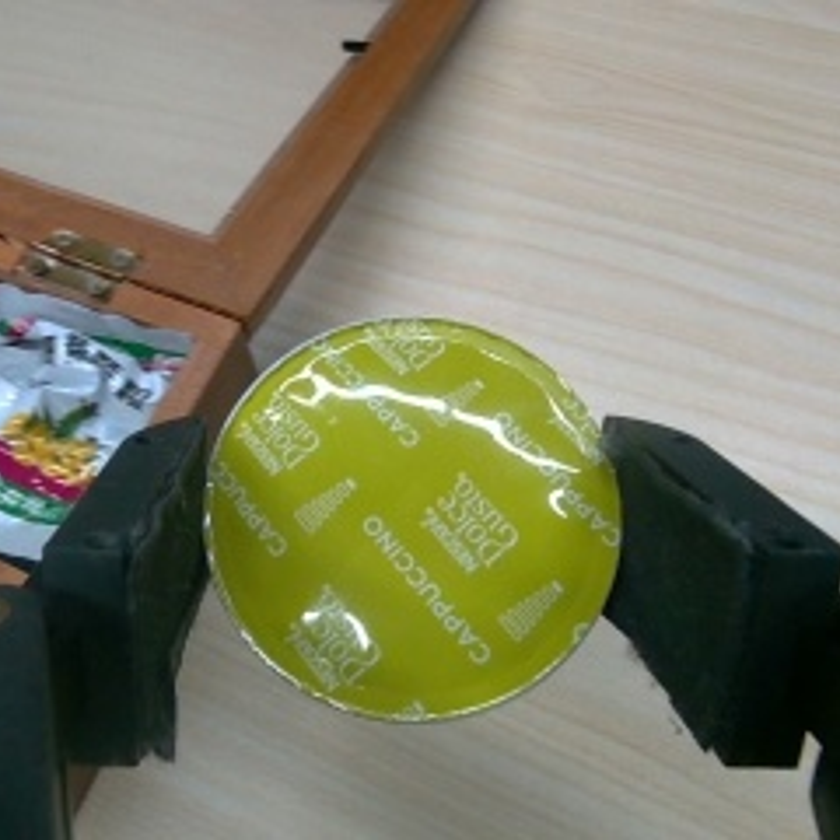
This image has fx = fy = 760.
Operator: If the wrist camera were aimed at the brass hinge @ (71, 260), which way should it pan to aim at the lid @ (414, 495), left or right?
[A] left
[B] right
Robot: [B]
Operator: A vertical line sweeps across the photo from left to right. Which does it reach last, the lid or the brass hinge?
[A] the lid
[B] the brass hinge
Robot: [A]
Operator: Someone ordered these by distance from the lens, farthest first: the lid, then the brass hinge. Is that correct or wrong?
[A] wrong
[B] correct
Robot: [A]
Operator: If a depth map placed the brass hinge at the distance where the lid really is, would the mapped distance for the brass hinge be too low or too high?
[A] too high
[B] too low
Robot: [B]
